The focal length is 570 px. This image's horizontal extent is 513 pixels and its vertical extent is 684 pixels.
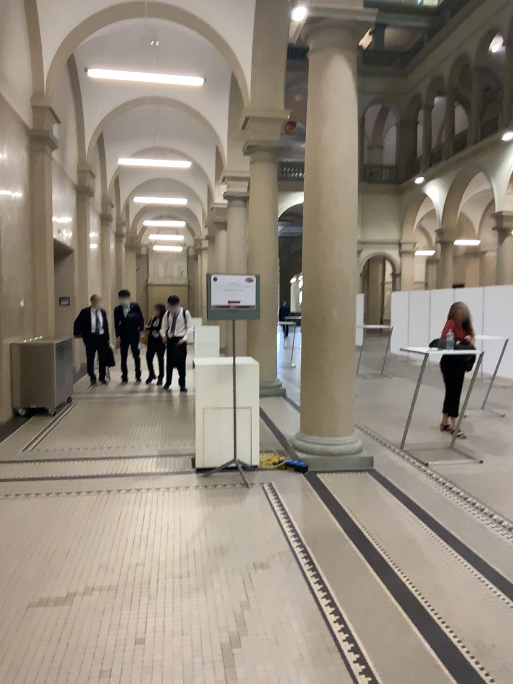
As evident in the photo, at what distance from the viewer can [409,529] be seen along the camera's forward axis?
3.92m

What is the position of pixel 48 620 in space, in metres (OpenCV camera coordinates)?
(-1.01, 1.39, 2.76)

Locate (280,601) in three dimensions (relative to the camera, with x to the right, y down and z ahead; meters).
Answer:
(0.13, 1.39, 2.95)

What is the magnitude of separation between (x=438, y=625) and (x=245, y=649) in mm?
960

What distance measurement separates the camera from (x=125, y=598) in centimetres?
298

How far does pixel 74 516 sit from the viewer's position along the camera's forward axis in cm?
409

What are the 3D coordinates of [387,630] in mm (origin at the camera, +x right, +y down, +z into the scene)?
(627, 1407, 2701)

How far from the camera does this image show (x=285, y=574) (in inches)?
128

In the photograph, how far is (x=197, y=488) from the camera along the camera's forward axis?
4832mm

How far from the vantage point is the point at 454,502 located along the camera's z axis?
448cm

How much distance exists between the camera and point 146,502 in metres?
4.43

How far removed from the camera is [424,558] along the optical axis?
344 centimetres

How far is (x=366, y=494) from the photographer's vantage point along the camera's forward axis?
4.63 metres

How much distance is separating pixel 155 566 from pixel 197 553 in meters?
0.29
